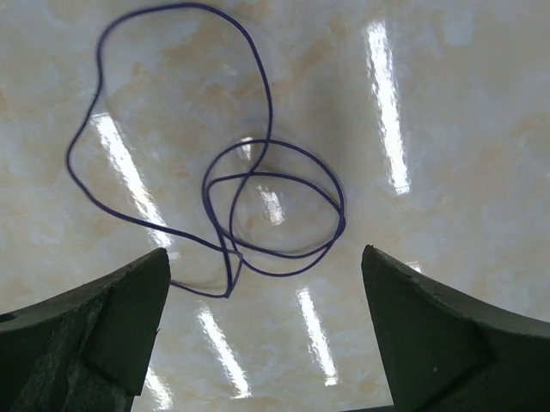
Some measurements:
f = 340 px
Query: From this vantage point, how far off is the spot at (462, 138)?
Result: 16.1 centimeters
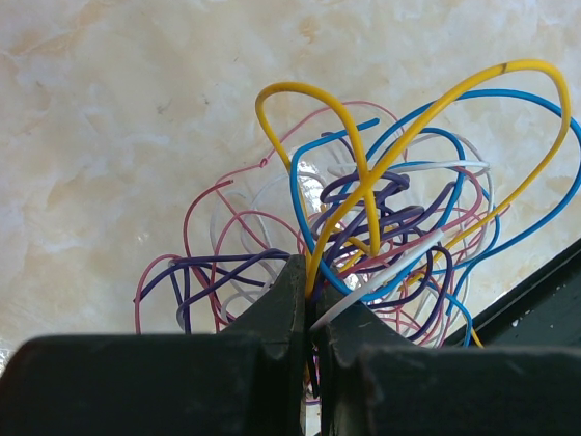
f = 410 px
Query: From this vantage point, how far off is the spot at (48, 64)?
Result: 19.4 centimeters
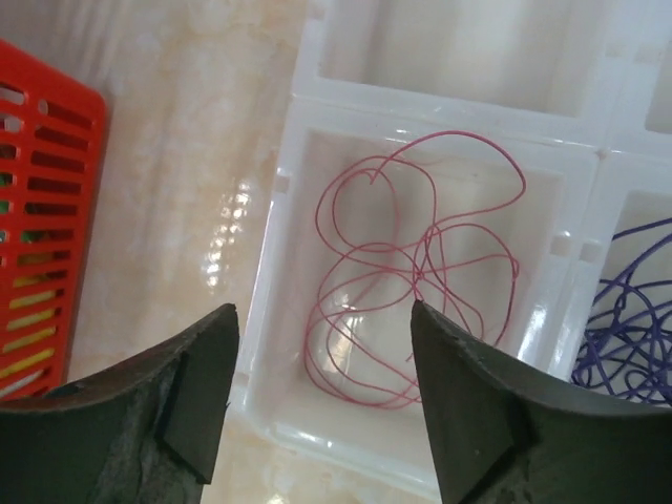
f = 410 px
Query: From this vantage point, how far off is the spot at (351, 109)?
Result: 16.4 centimeters
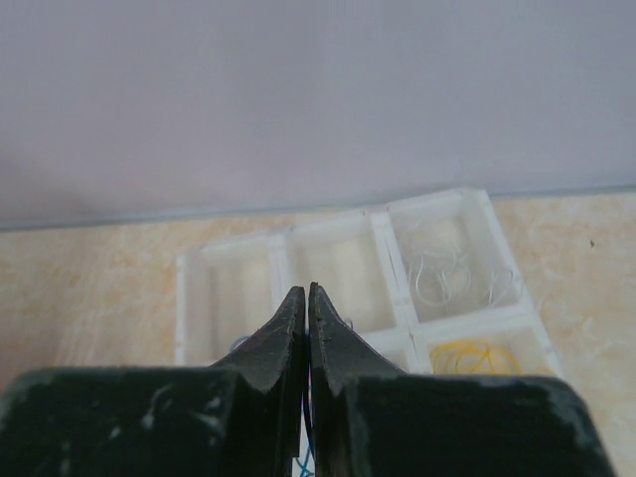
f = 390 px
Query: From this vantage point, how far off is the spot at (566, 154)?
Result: 45.2 centimeters
